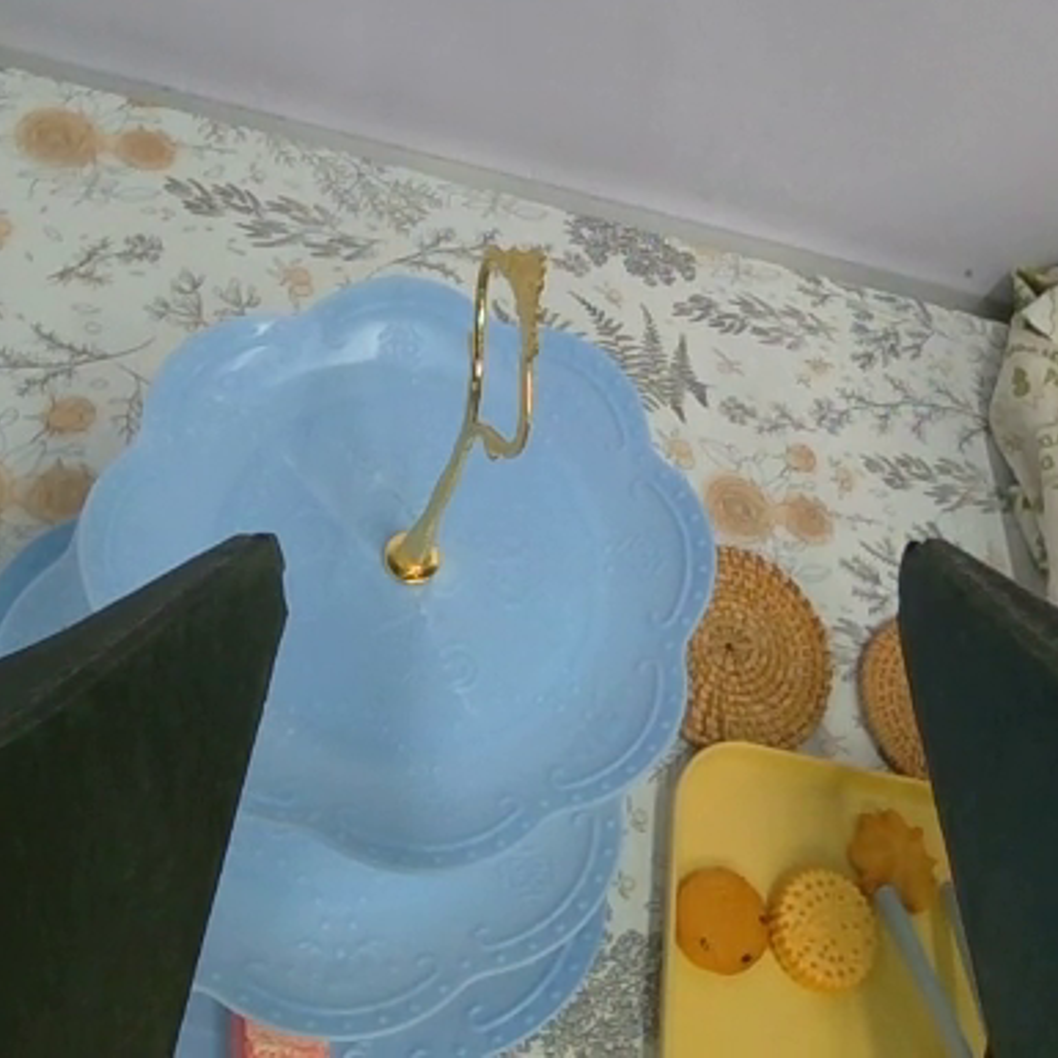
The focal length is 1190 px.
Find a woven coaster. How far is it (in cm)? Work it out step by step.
Position in the image: (762, 647)
Opposite edges: (753, 739), (766, 558)
Size in the image = sqrt((766 - 753)^2 + (739 - 558)^2) = 181 px
True size: about 9.2 cm
Depth = focal length * true size / size in the image = 1190 * 9.2 / 181 = 60.5 cm
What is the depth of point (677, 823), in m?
0.497
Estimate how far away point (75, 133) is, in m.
0.589
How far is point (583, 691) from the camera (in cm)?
29.7
